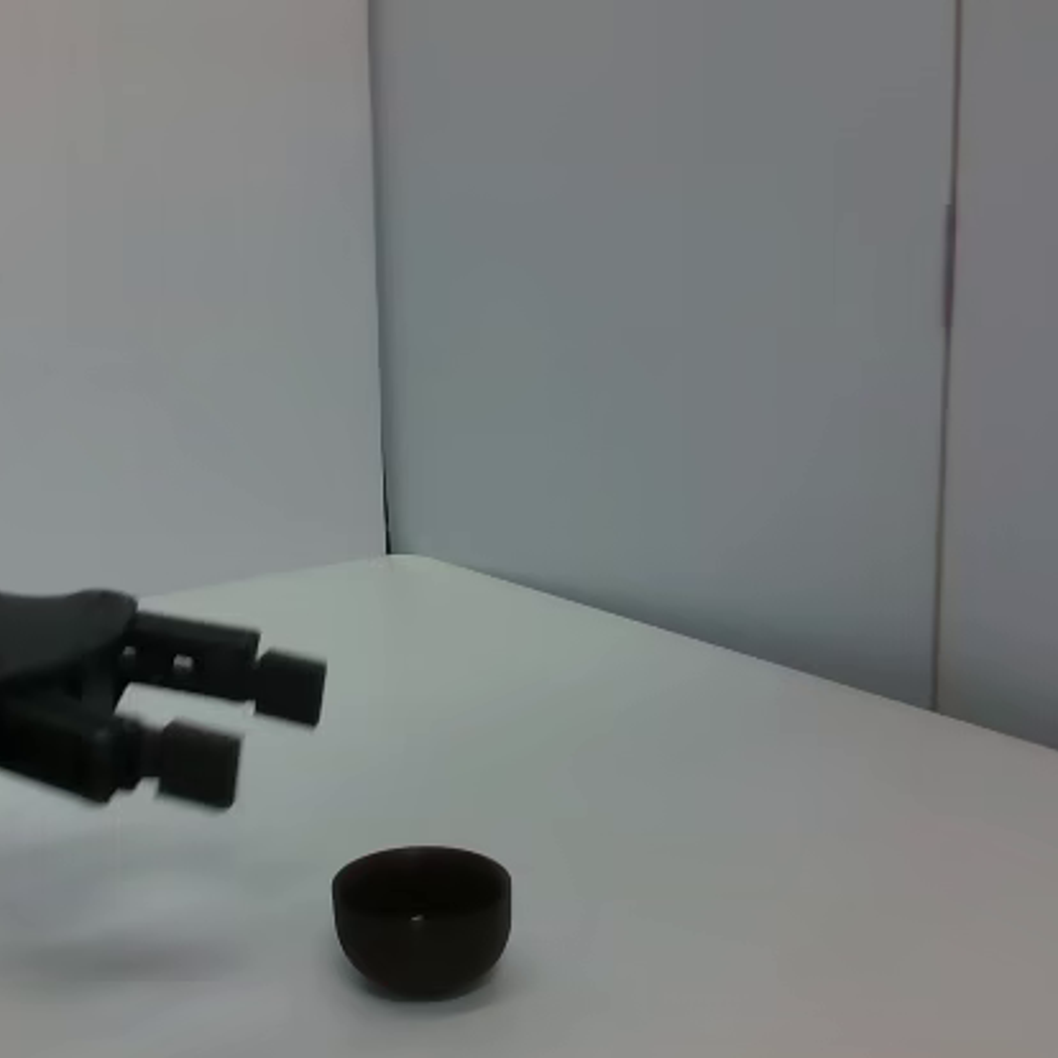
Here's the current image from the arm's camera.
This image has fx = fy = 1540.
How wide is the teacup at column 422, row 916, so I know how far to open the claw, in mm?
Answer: ~48 mm
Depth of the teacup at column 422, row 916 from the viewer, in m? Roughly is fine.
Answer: ~0.45 m
